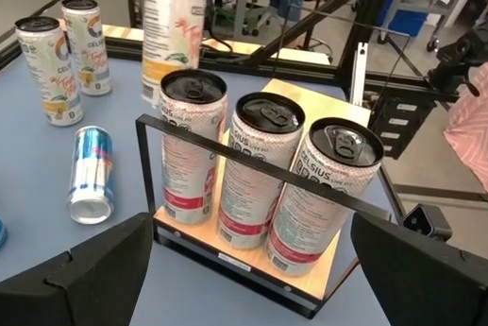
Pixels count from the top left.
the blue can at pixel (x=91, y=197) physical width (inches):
2
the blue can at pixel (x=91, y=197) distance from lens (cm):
34
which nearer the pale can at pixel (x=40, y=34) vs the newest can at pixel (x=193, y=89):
newest can
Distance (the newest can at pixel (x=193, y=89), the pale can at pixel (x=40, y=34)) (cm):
28
